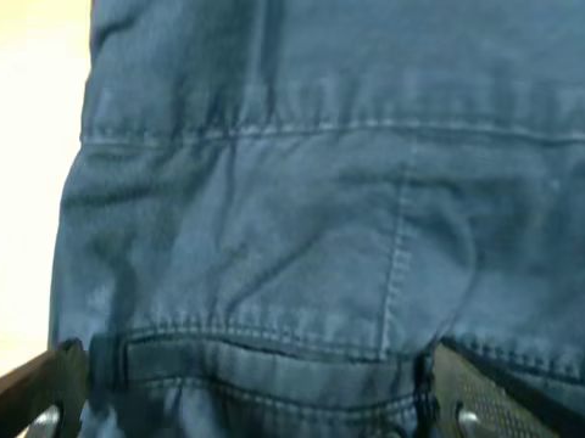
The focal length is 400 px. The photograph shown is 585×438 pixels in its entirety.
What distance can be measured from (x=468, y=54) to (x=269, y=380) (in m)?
0.104

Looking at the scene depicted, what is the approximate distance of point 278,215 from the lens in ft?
0.363

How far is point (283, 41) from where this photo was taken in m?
0.114

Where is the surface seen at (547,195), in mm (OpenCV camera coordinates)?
(67, -6, 109)

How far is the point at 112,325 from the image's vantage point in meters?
0.109

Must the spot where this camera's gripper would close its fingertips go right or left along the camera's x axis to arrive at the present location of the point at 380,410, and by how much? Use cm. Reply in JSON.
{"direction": "right", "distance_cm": 3.1}

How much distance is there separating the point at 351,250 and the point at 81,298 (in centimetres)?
7.9

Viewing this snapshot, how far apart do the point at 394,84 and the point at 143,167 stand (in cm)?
7.5

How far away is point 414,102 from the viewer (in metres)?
0.112

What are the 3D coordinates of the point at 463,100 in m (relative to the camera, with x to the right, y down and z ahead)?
(0.047, -0.033, 0.112)

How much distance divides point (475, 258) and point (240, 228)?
0.209 feet

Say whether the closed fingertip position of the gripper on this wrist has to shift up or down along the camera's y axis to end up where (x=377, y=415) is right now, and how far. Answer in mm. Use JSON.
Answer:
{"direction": "down", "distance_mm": 18}

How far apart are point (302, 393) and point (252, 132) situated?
74 millimetres

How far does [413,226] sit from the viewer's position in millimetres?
109

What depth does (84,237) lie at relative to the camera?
111mm

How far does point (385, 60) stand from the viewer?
0.112m

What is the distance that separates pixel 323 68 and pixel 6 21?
0.102 m

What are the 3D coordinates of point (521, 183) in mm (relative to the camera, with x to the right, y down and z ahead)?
(61, -10, 110)

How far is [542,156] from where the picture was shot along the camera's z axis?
110 millimetres

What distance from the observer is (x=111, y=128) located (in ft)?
0.371

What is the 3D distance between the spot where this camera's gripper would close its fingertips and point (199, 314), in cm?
2.4

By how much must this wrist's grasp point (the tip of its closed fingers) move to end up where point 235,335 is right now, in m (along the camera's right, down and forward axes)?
(-0.007, -0.002, 0.013)
